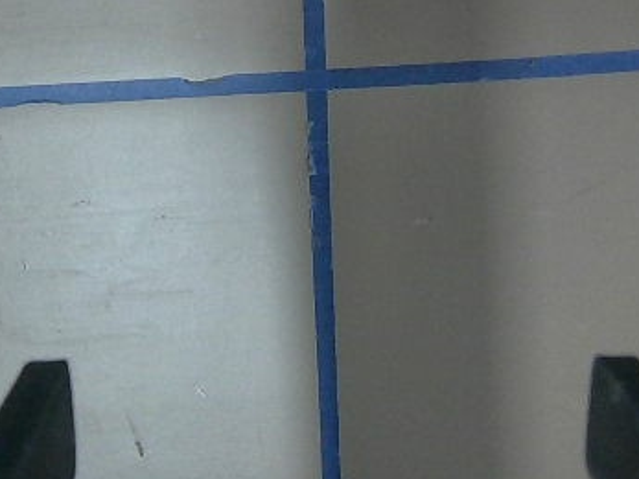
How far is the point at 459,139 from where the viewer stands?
1.365ft

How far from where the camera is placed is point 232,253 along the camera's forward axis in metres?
0.43

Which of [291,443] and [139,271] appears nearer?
[139,271]

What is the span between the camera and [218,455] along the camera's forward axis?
47.1cm

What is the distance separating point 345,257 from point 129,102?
13.1 centimetres

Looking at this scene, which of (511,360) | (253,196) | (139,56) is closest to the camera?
(139,56)

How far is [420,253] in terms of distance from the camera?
1.429 ft

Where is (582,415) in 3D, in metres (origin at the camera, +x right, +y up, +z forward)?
(0.138, -0.092, 0.471)

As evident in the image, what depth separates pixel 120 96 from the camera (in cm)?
40.3

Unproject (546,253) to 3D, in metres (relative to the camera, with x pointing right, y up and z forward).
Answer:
(0.112, -0.006, 0.438)

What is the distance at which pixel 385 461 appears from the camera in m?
0.48

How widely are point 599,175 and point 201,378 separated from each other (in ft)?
0.74

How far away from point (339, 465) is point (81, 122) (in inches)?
8.95

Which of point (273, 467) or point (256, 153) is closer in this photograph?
point (256, 153)

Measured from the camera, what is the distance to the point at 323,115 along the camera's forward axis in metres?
0.41

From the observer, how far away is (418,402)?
465 mm

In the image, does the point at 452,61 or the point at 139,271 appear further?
the point at 139,271

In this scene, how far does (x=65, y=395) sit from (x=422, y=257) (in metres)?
0.31

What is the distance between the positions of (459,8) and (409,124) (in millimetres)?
59

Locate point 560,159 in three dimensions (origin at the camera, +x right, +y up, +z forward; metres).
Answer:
(0.116, 0.039, 0.422)

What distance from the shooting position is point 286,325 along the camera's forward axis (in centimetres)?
44.6

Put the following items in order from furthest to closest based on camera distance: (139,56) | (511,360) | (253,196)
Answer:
(511,360), (253,196), (139,56)

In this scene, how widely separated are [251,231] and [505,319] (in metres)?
0.14
